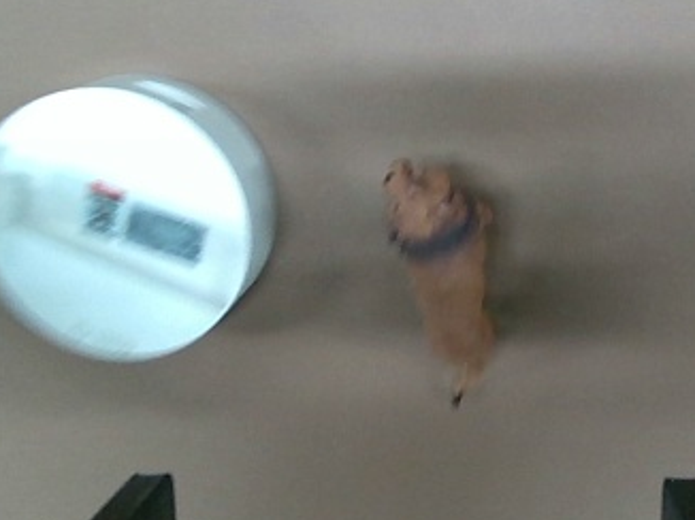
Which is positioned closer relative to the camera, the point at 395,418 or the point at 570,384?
the point at 570,384

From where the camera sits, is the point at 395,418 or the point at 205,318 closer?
the point at 205,318

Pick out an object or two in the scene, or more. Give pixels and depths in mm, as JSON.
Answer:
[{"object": "lion statue", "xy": [442, 271], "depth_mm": 309}]

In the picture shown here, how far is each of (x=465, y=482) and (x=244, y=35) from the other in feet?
0.769

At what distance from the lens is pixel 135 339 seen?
375mm

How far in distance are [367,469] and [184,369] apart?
0.331ft

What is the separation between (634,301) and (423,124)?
0.123 meters

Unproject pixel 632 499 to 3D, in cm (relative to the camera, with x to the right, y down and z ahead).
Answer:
(13.7, 11.6, 39.4)

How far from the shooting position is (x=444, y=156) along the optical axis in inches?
13.95

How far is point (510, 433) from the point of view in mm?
395

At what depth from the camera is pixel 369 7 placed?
33.8cm

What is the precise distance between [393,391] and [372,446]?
3.3 cm

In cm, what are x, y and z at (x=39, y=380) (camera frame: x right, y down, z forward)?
(-14.8, 5.7, 43.7)

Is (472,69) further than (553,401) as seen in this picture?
No

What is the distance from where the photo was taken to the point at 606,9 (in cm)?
31.8

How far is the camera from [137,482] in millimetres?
156

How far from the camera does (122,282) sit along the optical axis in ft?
1.215

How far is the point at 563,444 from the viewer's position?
0.391m
